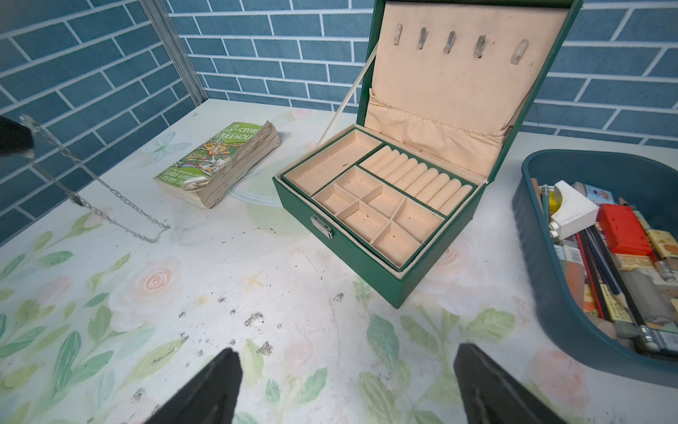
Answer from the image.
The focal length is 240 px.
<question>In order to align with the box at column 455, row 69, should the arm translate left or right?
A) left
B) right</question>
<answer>B</answer>
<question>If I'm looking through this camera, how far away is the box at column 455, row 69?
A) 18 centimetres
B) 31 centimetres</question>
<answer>B</answer>
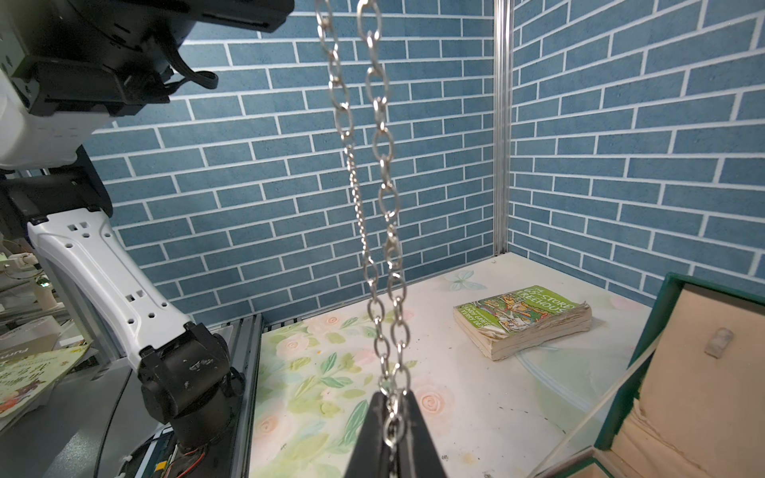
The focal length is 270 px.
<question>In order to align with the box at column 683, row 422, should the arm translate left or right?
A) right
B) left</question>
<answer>A</answer>
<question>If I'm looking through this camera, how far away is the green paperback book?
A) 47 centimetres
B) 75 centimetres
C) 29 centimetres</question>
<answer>A</answer>
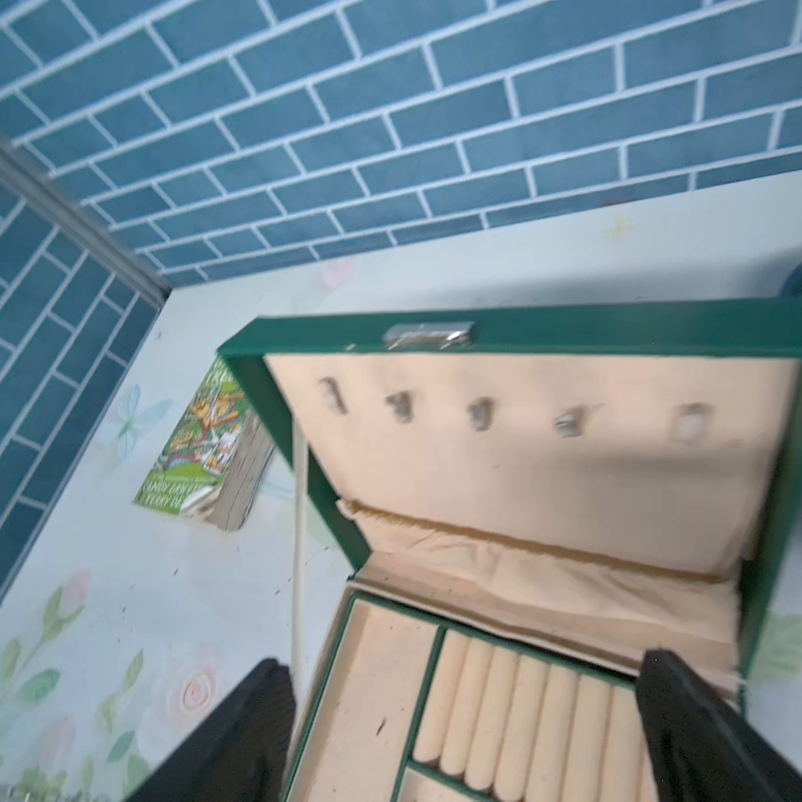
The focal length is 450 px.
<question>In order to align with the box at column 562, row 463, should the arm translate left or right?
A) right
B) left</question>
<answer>A</answer>
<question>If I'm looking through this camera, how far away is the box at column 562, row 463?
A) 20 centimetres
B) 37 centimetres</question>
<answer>A</answer>
